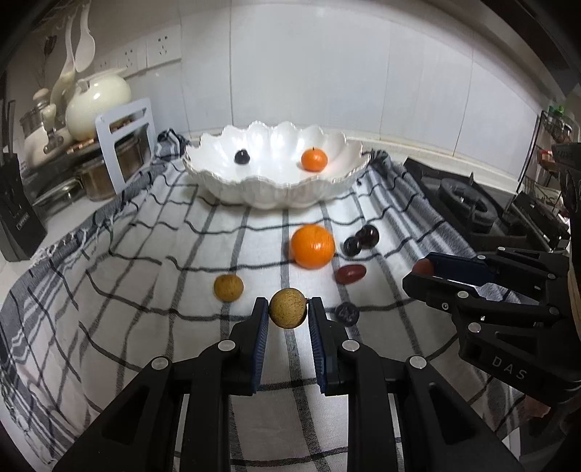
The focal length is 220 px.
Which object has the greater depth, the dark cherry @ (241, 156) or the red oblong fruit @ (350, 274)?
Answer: The dark cherry.
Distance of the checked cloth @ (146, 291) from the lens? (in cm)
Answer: 19.5 cm.
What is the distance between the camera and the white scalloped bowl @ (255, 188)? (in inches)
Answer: 9.0 in.
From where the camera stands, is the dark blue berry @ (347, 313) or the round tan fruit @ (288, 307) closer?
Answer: The round tan fruit.
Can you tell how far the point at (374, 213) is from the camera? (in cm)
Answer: 30.5 cm.
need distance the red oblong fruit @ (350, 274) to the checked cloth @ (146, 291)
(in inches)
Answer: 8.2 in.
